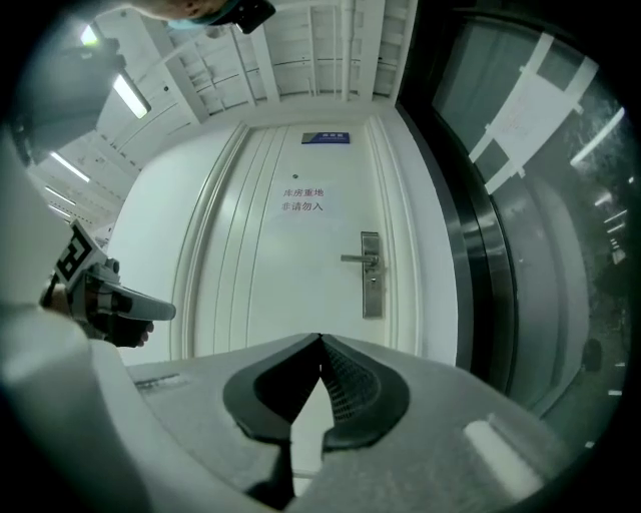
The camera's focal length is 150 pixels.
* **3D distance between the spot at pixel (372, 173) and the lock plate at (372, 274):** 19.9 in
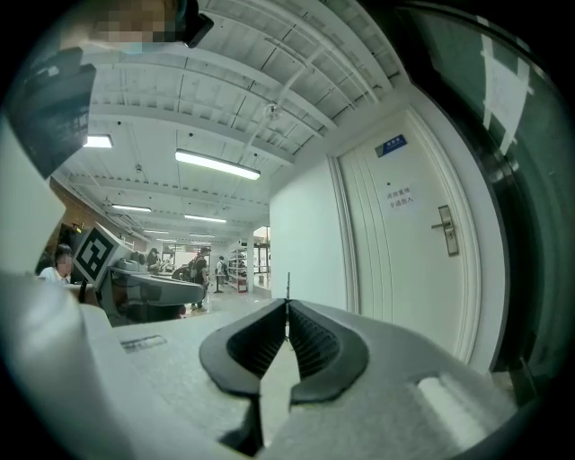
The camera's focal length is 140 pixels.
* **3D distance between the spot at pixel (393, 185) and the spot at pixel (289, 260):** 58.8 in
